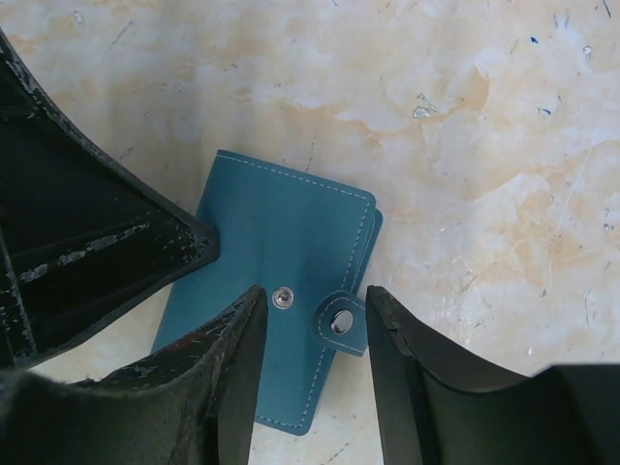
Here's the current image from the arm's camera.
[request] How much more depth does the surface at (596, 292) have than the surface at (256, 379)? Tell me briefly.
[reply] My estimate is 67 millimeters.
[request] Estimate the distance between the camera and the surface at (449, 77). Tell me briefly.
[reply] Close to 193 millimeters.
[request] What distance separates the surface at (386, 257) from the camera? Tell me briefly.
[reply] The depth is 192 millimeters.
